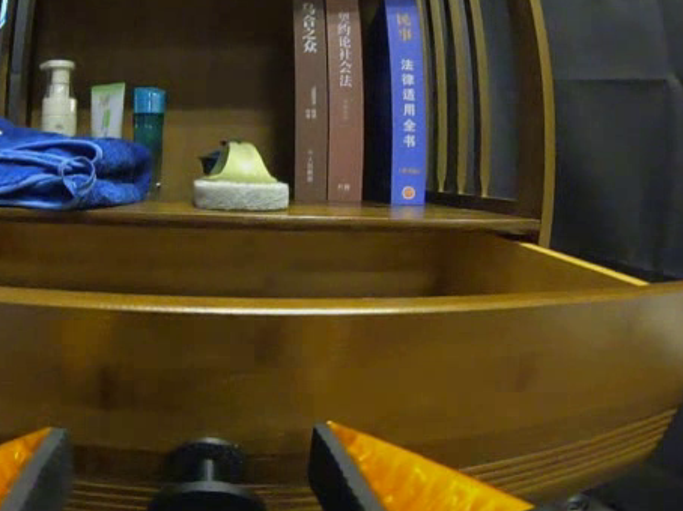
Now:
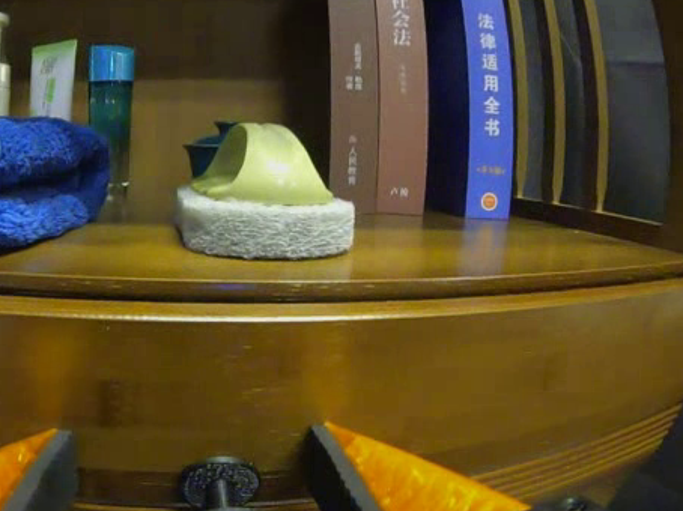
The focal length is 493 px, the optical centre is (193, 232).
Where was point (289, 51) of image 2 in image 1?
[275, 88]
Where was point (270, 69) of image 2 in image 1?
[261, 102]
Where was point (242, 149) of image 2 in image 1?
[225, 163]
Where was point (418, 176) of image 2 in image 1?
[357, 176]
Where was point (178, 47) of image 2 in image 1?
[194, 85]
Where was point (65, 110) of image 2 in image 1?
[117, 132]
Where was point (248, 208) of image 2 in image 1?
[227, 185]
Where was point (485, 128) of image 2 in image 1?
[404, 141]
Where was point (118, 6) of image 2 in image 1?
[150, 53]
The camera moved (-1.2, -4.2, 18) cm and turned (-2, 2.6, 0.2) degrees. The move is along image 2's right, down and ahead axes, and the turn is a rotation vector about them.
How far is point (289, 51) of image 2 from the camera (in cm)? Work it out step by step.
Same point in image 1: (275, 88)
Lens distortion: too large to triangulate
Estimated depth: about 46.5 cm
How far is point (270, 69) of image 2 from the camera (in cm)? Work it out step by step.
Same point in image 1: (261, 102)
Lens distortion: too large to triangulate
Estimated depth: about 46.9 cm
